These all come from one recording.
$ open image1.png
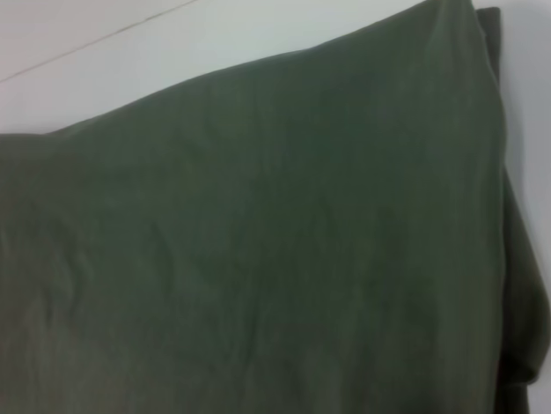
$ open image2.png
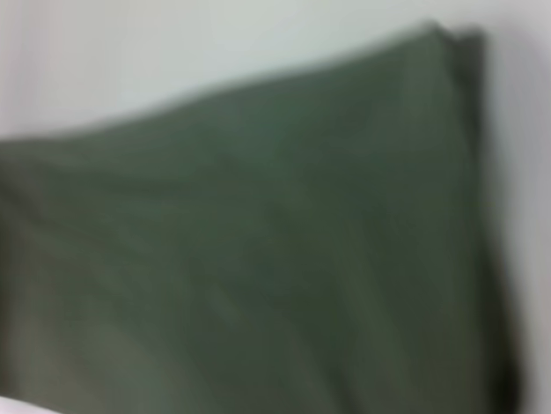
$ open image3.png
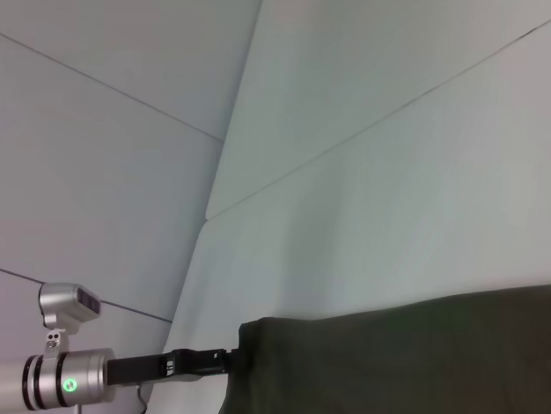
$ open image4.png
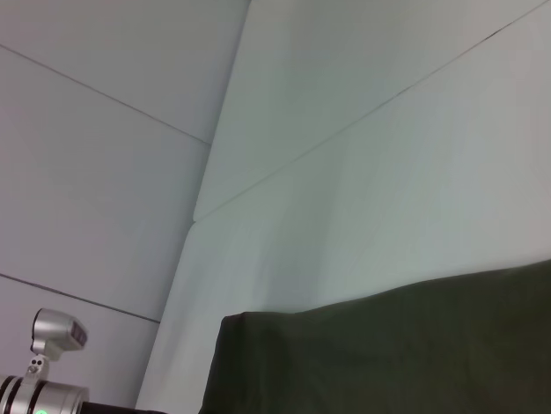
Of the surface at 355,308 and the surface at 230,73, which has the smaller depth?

Measured from the camera, the closer of the surface at 355,308 and the surface at 230,73 is the surface at 355,308.

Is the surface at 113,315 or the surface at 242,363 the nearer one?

In the comparison between the surface at 113,315 and the surface at 242,363, the closer to the camera is the surface at 242,363.

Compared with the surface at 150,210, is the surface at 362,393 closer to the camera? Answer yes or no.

yes

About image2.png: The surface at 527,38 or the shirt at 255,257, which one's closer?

Between the shirt at 255,257 and the surface at 527,38, the lens is nearest to the surface at 527,38.

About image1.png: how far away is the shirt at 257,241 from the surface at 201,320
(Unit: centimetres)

As the crow flies, the surface at 201,320 to the shirt at 257,241 is 5 cm.

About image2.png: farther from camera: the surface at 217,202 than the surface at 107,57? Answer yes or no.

no

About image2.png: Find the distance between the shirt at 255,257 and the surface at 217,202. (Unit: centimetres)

Going straight from the shirt at 255,257 to the surface at 217,202 covers 5 cm.

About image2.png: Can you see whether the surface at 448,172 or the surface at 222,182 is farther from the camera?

Between the surface at 222,182 and the surface at 448,172, the one that lies farther from the camera is the surface at 222,182.

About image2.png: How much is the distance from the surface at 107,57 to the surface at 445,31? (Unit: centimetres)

Straight-line distance, the surface at 107,57 to the surface at 445,31: 33 cm.

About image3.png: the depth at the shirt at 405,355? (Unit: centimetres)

Measured from the camera, the shirt at 405,355 is 43 cm away.

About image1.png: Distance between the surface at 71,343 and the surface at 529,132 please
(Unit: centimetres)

In the real scene, the surface at 71,343 and the surface at 529,132 are separated by 28 cm, point to point.

